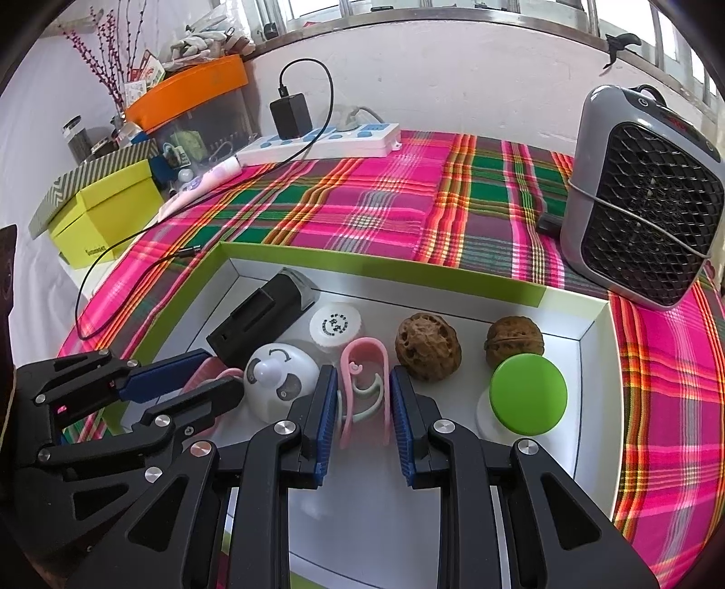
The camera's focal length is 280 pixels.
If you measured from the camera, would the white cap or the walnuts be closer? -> the walnuts
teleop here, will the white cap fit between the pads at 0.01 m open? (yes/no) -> no
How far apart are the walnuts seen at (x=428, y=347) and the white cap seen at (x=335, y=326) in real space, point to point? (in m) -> 0.046 m
